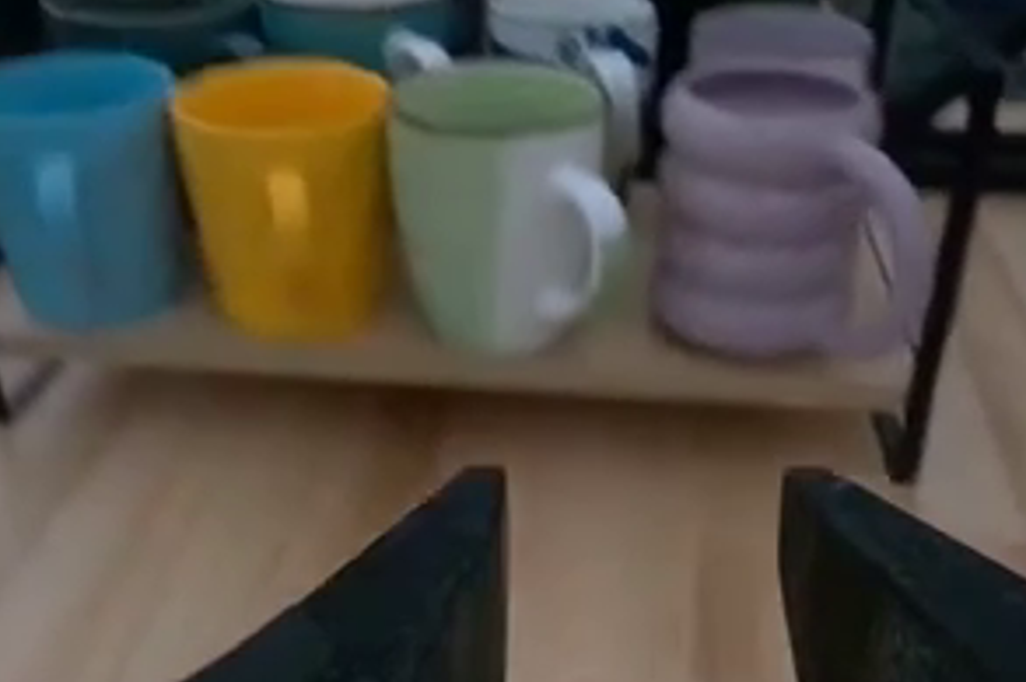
Which of the green mug at (502, 201) or the yellow mug at (285, 194) could be slid right, as the camera sees it, without getting any closer to the other?
Answer:
the green mug
If a vertical line swept across the image from left to right, which would it hit last: the yellow mug at (285, 194) or the green mug at (502, 201)?
Answer:
the green mug
Would a small pan to the right move the blue mug at (64, 183) closer to the edge of the picture?
Answer:
yes
Which side of the blue mug at (64, 183), right or left in the image, would need padding to protect it from a sideways knock against the ribbed purple mug at (765, 211)?
Answer:
right
